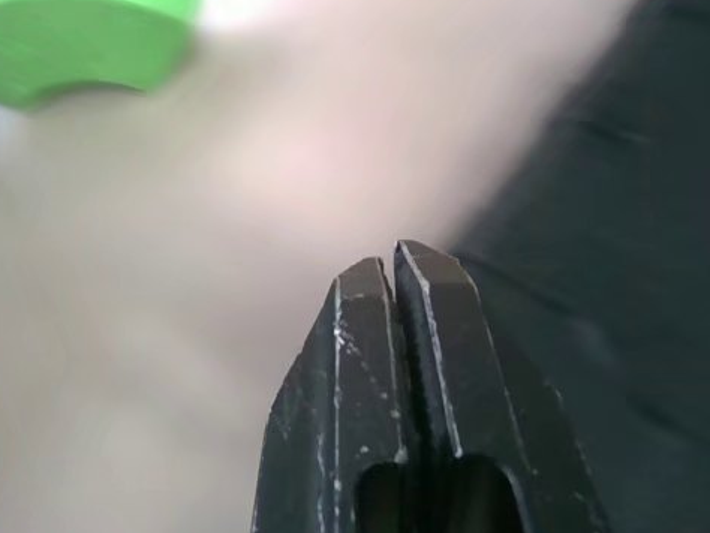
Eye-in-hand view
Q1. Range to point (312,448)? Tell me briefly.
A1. Its depth is about 58 millimetres.

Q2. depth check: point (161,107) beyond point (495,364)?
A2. yes

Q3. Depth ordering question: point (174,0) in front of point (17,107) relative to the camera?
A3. yes

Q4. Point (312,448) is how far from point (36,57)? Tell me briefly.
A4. About 243 millimetres apart.

